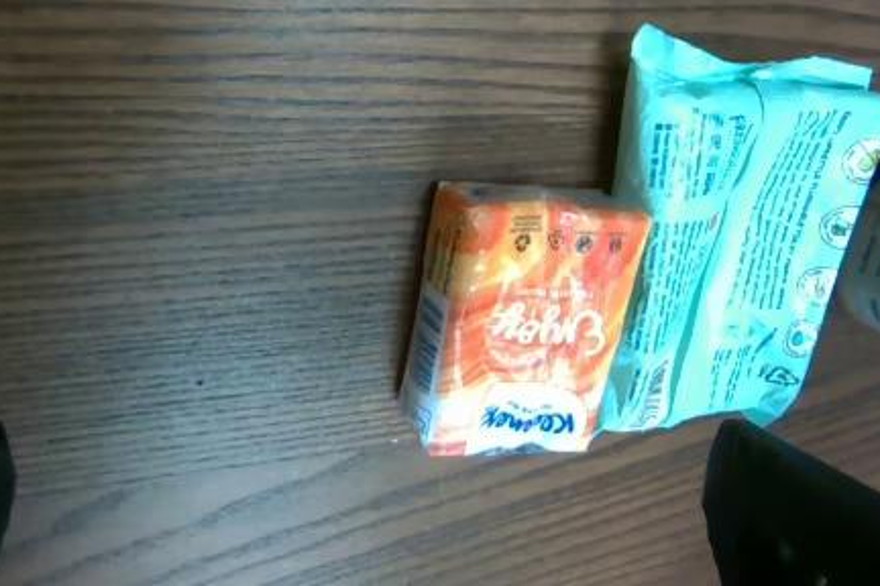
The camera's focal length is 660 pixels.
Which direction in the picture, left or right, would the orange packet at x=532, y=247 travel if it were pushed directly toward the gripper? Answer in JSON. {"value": "left"}
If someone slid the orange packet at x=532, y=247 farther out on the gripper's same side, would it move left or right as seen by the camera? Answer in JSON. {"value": "right"}
